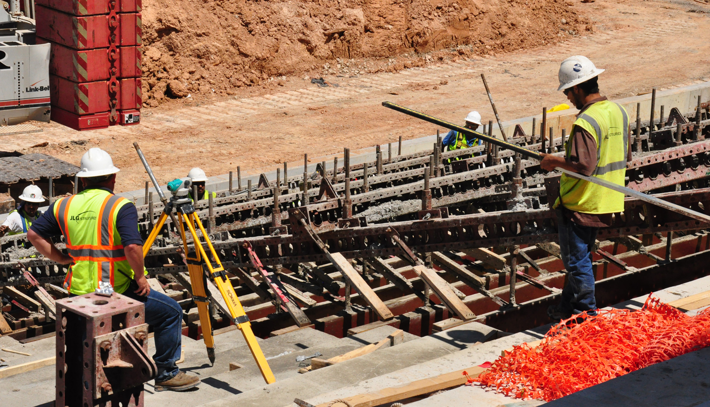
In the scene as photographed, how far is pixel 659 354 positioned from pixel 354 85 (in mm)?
20550

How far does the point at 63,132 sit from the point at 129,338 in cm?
1673

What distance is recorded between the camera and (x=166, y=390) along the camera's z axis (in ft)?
19.9

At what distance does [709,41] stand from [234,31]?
18.1m

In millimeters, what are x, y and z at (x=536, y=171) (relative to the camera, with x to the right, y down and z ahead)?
(2629, -468, 11633)

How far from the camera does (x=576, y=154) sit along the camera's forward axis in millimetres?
5742

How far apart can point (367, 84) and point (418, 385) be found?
2071 centimetres

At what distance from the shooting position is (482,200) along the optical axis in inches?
399

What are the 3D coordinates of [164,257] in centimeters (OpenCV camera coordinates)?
(-207, 58, 871)

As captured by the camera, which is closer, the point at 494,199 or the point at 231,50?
the point at 494,199

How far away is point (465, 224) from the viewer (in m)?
6.91

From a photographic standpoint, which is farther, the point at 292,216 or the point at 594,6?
the point at 594,6

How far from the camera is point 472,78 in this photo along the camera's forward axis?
2586 centimetres

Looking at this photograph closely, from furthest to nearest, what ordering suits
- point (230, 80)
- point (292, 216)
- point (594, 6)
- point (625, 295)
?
point (594, 6), point (230, 80), point (625, 295), point (292, 216)

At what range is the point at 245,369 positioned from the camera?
658 cm

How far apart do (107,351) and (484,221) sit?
3678 millimetres

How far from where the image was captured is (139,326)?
4203 mm

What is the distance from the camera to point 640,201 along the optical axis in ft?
20.8

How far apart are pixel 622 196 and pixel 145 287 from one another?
360cm

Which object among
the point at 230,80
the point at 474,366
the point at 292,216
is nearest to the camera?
the point at 474,366

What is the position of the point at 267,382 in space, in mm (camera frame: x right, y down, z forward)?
(-658, 1342, 6027)

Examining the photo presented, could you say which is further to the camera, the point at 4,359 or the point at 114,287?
the point at 4,359

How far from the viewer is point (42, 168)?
1513 cm
